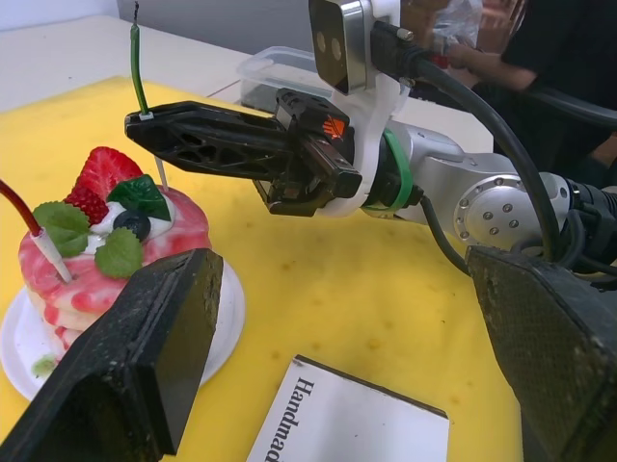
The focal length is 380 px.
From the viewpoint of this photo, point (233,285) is 9 inches away.
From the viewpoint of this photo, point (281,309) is 10 inches away.
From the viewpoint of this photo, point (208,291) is 3 inches away.
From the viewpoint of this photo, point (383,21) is 6 inches away.
